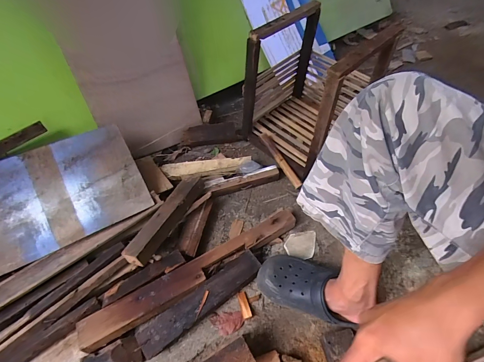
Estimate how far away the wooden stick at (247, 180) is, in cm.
84.7
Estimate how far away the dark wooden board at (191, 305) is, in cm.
64.5
